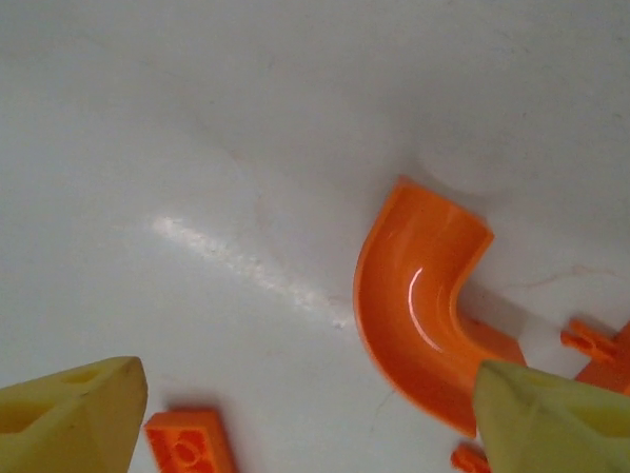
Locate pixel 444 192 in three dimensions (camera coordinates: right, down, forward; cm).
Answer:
(4.2, -1.4, 13.5)

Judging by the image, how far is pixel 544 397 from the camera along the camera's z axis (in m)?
0.07

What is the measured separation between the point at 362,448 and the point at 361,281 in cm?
8.4

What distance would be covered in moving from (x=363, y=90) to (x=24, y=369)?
214 mm

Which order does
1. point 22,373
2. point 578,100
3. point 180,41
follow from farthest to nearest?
point 22,373 > point 180,41 > point 578,100

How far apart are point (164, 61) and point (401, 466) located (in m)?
0.18

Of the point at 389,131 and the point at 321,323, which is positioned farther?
the point at 321,323

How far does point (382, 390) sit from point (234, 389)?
6.4 cm

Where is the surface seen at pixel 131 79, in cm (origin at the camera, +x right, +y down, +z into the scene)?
(-6.7, -5.7, 14.8)

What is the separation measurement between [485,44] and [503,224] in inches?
2.16

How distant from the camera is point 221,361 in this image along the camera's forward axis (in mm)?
176

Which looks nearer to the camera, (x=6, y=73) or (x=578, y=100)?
(x=578, y=100)

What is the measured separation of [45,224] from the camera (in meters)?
0.18

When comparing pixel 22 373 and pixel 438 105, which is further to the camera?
pixel 22 373

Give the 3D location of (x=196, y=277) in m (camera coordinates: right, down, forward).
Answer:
(-0.048, 0.017, 0.167)

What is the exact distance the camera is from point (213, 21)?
0.14 m

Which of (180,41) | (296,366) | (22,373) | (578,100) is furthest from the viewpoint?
(22,373)

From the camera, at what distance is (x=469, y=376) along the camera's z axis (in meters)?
0.14

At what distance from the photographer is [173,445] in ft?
0.59

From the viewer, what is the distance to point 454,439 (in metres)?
0.16

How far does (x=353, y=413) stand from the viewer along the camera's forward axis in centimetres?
16.8

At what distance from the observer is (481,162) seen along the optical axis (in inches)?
5.10

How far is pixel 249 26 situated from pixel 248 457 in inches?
7.04
